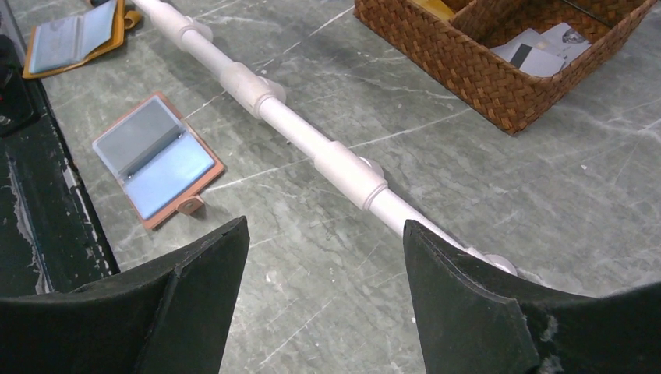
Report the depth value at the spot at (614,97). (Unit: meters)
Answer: 0.348
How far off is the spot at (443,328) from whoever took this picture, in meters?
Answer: 0.093
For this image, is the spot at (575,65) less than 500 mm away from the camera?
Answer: Yes
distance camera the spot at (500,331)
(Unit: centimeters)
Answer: 6.1
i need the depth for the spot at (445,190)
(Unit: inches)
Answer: 13.2
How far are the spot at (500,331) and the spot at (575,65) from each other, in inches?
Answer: 12.2
